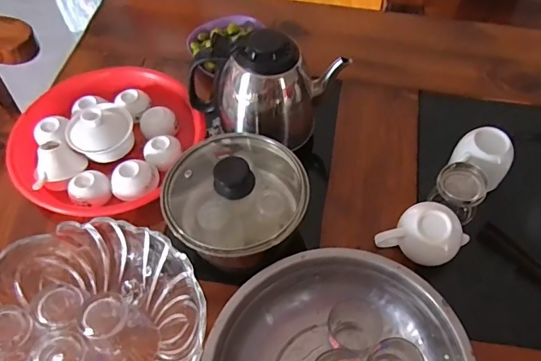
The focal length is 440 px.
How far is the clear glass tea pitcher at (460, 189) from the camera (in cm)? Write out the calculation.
Edge pixels: (476, 166), (450, 209)
Physical size ≈ 6.5 cm
Size in the image = √((476 − 450)² + (209 − 166)²) = 50 px
Depth = focal length × physical size / size in the image = 440 × 6.5 / 50 = 57.2 cm
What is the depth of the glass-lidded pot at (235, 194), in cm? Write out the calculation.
Edge pixels: (160, 200), (309, 200)
Physical size ≈ 17.9 cm
Size in the image = 309 − 160 = 149 px
Depth = focal length × physical size / size in the image = 440 × 17.9 / 149 = 52.9 cm
